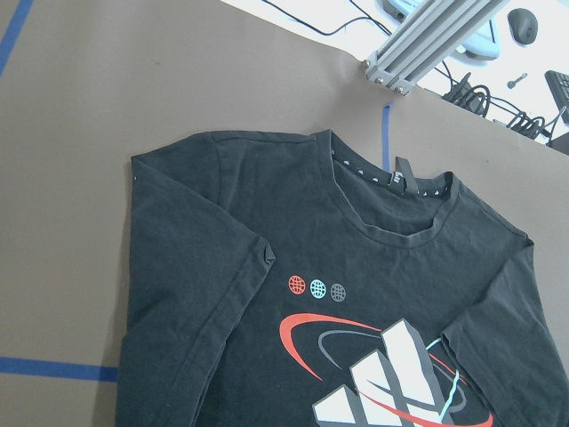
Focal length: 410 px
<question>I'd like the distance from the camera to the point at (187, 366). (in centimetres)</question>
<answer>31.4 centimetres</answer>
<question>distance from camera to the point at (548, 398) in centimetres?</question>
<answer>45.4 centimetres</answer>
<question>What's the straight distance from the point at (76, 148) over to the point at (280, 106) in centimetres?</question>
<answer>21.4 centimetres</answer>
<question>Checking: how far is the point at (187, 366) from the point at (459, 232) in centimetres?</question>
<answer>36.3 centimetres</answer>
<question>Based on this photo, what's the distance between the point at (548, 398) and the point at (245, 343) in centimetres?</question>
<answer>35.3 centimetres</answer>
